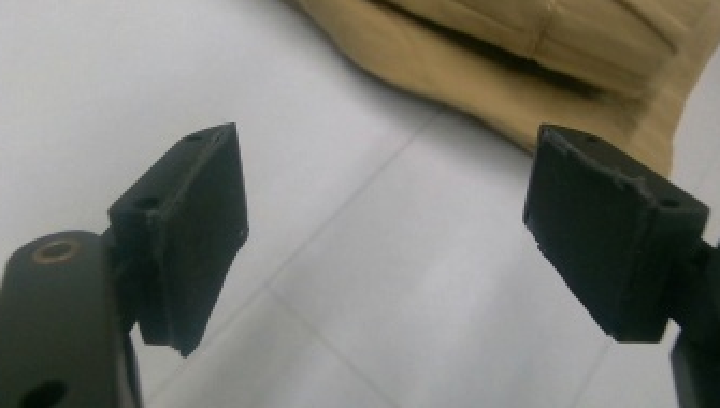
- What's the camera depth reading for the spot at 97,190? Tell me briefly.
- Approximately 15.1 cm.
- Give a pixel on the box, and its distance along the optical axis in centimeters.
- This photo doesn't show any box.
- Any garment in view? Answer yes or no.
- Yes.
